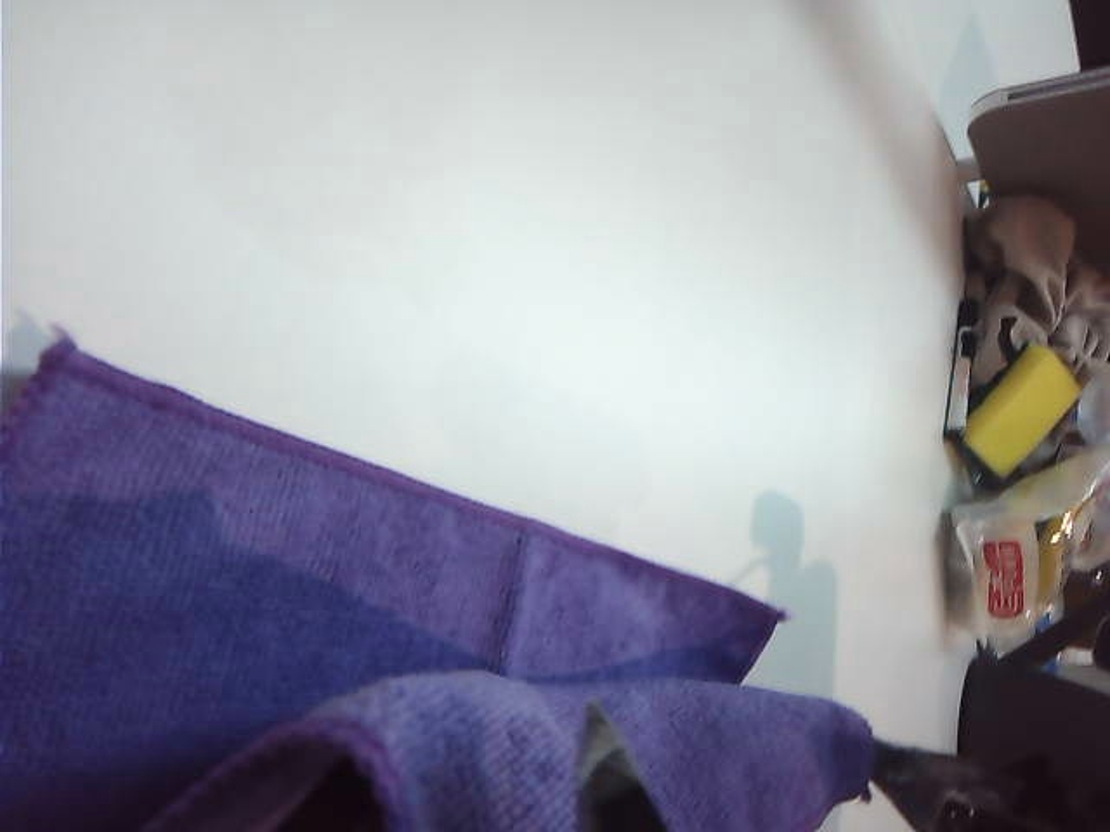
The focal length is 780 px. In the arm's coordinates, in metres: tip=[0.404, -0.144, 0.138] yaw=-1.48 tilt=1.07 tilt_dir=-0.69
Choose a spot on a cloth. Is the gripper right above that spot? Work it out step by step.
Cloth: pixel (261, 574)
Where the gripper would land: (137, 656)
Offset right in the image ≈ 0.024 m
Offset up in the image ≈ 0.015 m
Image right, in the arm's axes = (cos(yaw), sin(yaw)) = (cos(-1.48), sin(-1.48)) = (0.091, -0.996)
Image up, in the arm's axes = (-sin(yaw), cos(yaw)) = (0.996, 0.091)
Move = offset right × image right + offset up × image up = 0.024 × (0.091, -0.996) + 0.015 × (0.996, 0.091) = (0.017, -0.023) m
Goal = tip + move = (0.404, -0.144) + (0.017, -0.023) = (0.421, -0.167) m
Distance to move = √(0.017² + (-0.023)²) = 0.029 m
Lined up (within 0.02 m)? 0.029 ≥ 0.02, so no
